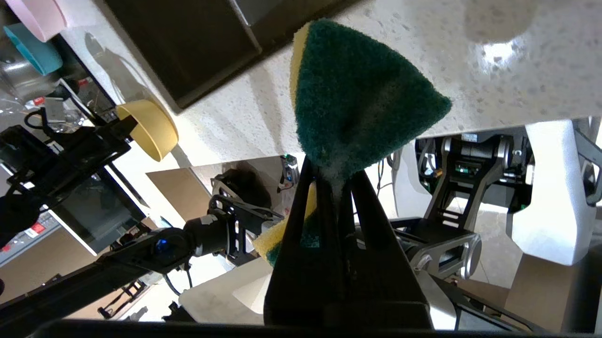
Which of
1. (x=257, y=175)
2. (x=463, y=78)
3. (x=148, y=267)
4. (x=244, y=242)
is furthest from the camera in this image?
(x=257, y=175)

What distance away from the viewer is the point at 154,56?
494mm

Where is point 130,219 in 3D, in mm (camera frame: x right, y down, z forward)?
(-804, 231, 1402)

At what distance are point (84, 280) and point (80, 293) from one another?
0.020 m

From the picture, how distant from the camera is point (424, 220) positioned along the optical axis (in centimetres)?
87.3

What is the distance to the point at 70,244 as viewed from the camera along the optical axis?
2973mm

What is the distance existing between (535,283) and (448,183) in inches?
16.79

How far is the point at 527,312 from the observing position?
35.16 inches

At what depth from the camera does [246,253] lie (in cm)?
69.7

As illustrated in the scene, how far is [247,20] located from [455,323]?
578 mm

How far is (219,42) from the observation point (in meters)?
0.556

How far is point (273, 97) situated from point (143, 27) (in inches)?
13.07

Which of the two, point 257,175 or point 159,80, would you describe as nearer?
point 159,80

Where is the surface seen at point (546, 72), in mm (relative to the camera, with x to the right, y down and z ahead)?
(122, -49, 149)

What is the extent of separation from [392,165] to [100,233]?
1.279 m

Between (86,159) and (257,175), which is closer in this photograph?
(86,159)

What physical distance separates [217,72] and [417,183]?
81.9 cm

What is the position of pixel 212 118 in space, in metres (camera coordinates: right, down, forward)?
(-0.124, -0.071, 0.419)

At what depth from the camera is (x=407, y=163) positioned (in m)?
1.074

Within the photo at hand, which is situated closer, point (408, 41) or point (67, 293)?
point (408, 41)

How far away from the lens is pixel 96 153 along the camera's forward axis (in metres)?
0.521

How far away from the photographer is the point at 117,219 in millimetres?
1362

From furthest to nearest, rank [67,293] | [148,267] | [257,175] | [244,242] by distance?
[257,175] > [244,242] > [148,267] > [67,293]
